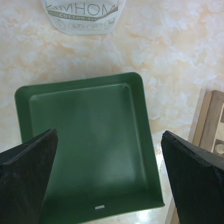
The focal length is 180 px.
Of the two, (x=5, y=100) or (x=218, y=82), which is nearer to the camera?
(x=5, y=100)

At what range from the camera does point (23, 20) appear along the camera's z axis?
0.306 m

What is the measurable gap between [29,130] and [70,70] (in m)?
0.119

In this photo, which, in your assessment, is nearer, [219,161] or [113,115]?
[219,161]

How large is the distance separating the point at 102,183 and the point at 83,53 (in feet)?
0.740

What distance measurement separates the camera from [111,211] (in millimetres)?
266

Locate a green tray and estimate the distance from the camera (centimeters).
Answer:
[86, 140], 30.7 centimeters

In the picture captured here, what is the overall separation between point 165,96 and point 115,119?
0.336 ft

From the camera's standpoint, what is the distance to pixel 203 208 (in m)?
0.084

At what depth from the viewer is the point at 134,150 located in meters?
0.318

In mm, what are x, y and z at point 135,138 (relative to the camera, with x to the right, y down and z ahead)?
(40, 47, 320)

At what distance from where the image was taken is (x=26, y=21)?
0.307 m

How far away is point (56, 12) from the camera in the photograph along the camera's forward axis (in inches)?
10.00

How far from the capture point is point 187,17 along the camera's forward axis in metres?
0.356

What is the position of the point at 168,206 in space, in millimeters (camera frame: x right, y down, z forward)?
(100, 167, 323)

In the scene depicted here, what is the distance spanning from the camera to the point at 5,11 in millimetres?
303
